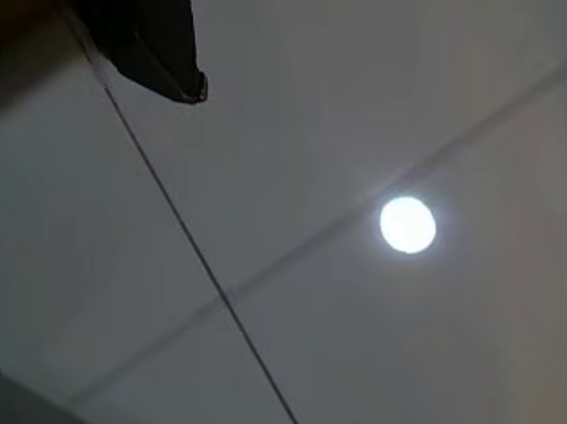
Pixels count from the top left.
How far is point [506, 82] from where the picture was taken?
62.0 cm
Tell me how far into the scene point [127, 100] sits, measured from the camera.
71.6 cm
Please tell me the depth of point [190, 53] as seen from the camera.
10.2 cm
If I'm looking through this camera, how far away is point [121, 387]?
64.3 cm
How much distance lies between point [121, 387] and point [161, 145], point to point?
22.1 cm
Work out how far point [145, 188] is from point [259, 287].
14.5 cm
